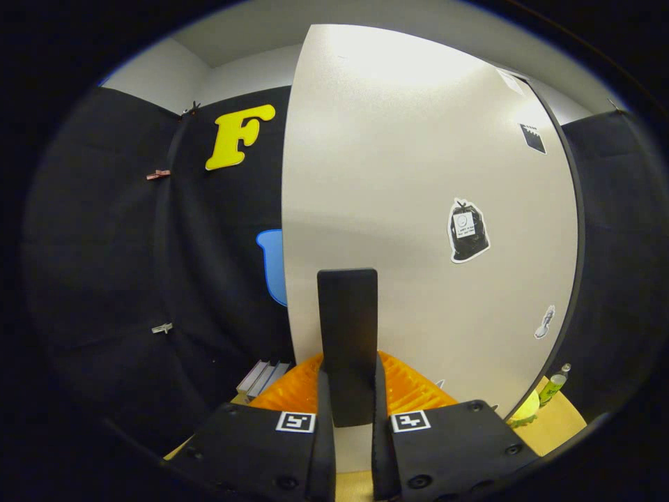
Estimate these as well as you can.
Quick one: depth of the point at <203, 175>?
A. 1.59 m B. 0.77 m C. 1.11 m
B
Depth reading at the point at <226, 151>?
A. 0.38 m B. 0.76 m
B
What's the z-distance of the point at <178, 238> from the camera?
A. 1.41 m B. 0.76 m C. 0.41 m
B
